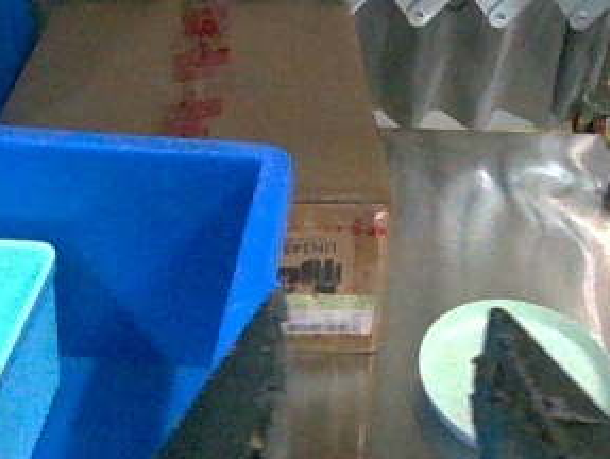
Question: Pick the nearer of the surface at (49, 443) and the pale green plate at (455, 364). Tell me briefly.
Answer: Looks like the surface at (49, 443).

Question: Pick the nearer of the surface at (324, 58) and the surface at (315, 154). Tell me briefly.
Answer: Looks like the surface at (315, 154).

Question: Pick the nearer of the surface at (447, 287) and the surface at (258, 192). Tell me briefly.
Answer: Looks like the surface at (258, 192).

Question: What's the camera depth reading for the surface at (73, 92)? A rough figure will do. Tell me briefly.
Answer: Maybe 87 cm.

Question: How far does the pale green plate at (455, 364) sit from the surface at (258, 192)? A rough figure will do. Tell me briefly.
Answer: About 42 cm apart.

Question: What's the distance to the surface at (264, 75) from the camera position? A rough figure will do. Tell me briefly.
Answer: Depth: 91 cm.

